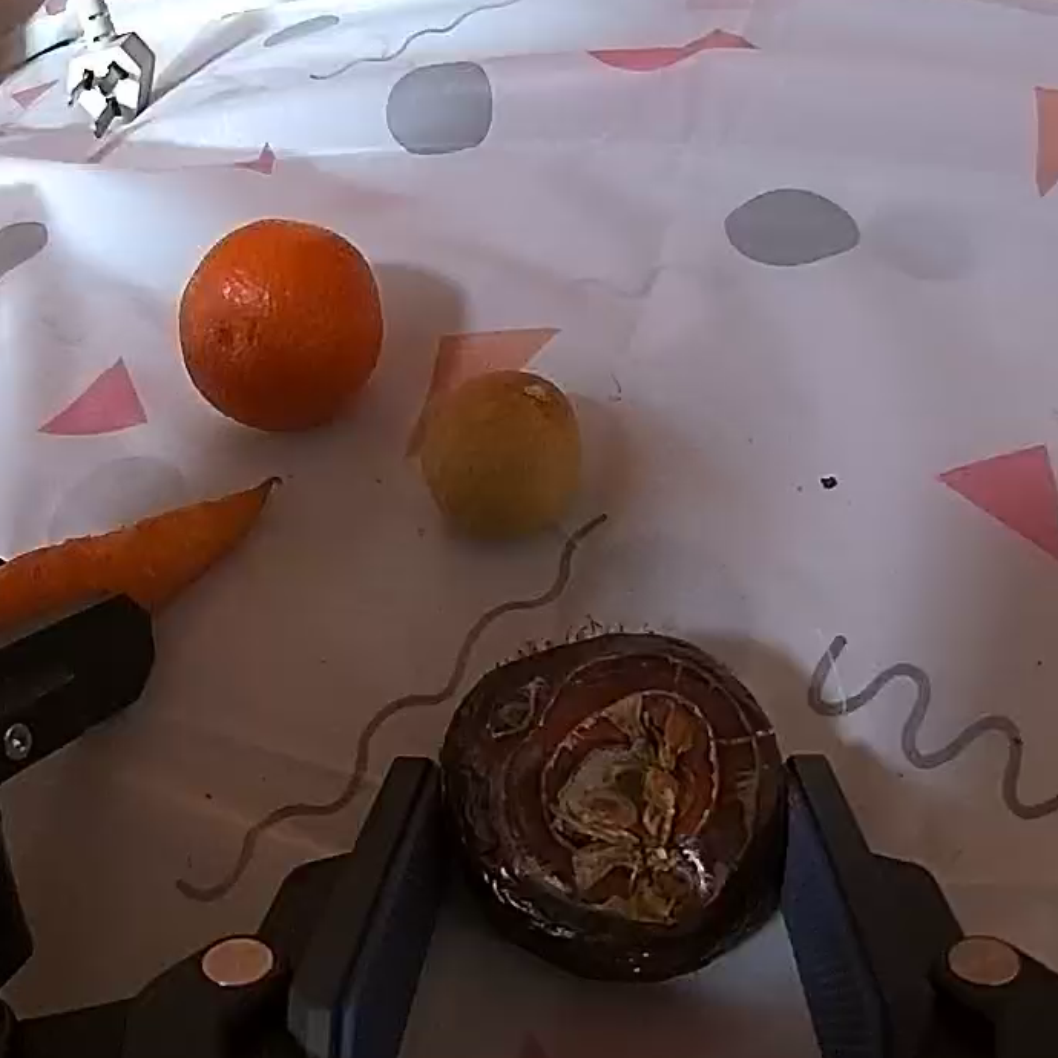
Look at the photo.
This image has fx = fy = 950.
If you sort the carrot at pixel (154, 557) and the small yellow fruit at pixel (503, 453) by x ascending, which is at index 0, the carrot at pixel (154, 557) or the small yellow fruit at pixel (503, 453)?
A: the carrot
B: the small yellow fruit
A
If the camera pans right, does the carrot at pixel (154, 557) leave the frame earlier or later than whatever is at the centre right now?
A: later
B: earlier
B
